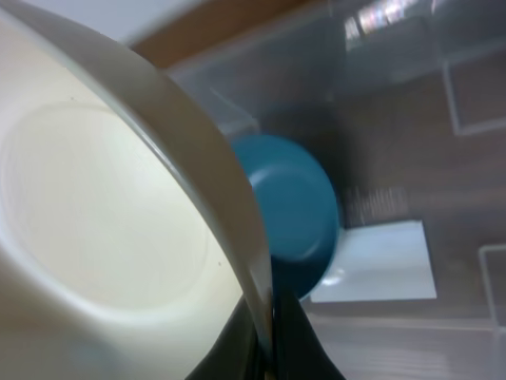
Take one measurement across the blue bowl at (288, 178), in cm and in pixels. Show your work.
True size ≈ 16.1 cm
Opposite edges: (273, 136), (317, 283)
Apparent size = sqrt((317 - 273)^2 + (283 - 136)^2) = 153 px
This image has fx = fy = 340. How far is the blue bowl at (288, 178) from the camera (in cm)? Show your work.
Distance from the camera = focal length * true size / apparent size = 340 * 16.1 / 153 = 35.8 cm
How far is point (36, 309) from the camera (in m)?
0.160
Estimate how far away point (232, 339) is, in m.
0.068
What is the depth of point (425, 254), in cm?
31.4
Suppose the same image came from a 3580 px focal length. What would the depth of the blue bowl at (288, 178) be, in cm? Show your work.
Distance from the camera = focal length * true size / apparent size = 3580 * 16.1 / 153 = 376.7 cm
